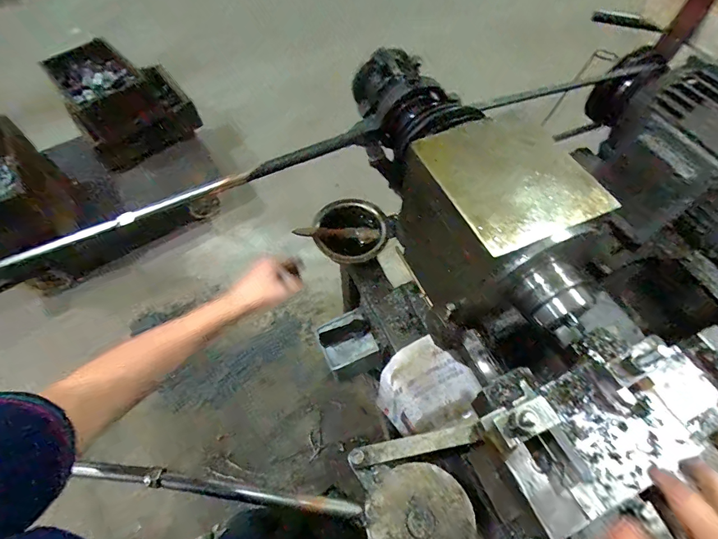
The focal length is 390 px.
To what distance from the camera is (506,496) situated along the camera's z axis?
39.8 cm

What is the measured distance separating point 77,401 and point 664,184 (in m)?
0.749

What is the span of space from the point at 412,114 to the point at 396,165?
0.079m

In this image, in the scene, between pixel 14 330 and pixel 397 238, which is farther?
pixel 14 330

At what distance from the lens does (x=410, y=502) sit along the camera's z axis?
37.7 cm

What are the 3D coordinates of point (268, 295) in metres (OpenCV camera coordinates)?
(-0.124, 0.036, 0.541)

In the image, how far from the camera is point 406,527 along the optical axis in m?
0.366

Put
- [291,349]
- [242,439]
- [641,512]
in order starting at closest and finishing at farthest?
1. [641,512]
2. [242,439]
3. [291,349]

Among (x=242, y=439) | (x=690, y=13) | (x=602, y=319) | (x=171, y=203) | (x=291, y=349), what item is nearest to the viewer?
(x=171, y=203)

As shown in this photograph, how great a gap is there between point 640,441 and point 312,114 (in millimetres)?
568

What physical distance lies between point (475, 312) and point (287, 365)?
3.135ft

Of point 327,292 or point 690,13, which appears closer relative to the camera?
point 690,13

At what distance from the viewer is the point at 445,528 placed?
0.363 metres

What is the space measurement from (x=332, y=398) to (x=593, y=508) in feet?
3.346

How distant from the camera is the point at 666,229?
542 millimetres

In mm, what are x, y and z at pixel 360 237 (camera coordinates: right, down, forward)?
(4, -57, 707)

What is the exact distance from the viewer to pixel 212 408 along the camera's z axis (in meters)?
1.294

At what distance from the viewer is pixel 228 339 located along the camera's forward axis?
135.2 centimetres

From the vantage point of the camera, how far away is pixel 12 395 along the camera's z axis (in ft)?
1.005

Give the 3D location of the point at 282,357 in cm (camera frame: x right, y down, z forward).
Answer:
(-26.9, 31.2, 138.6)

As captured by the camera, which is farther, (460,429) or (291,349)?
(291,349)

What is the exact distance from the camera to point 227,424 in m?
1.271

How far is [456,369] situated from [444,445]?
19.6cm
